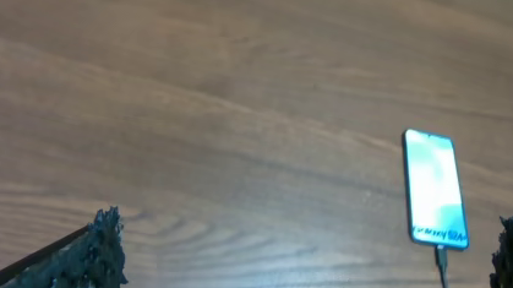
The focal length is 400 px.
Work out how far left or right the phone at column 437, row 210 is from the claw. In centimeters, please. From here, 15.4 cm to the right.
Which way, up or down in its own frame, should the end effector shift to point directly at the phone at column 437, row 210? Go down.
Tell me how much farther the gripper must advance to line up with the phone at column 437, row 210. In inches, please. That'd be 12.4 in.
